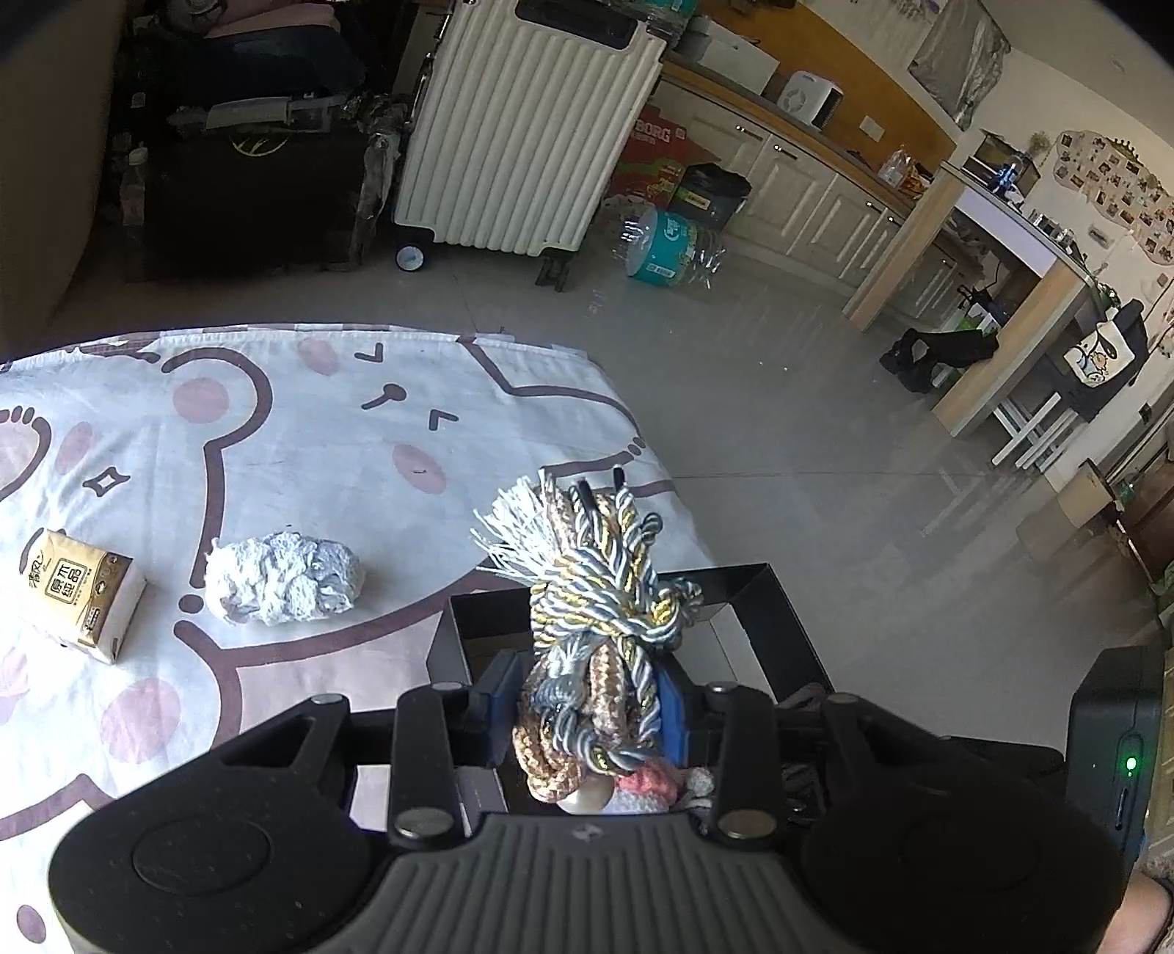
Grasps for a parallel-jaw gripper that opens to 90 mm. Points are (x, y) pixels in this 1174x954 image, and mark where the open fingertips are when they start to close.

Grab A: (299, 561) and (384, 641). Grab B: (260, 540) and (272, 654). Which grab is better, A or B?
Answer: B

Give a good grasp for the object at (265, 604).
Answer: [[316, 654], [360, 552]]

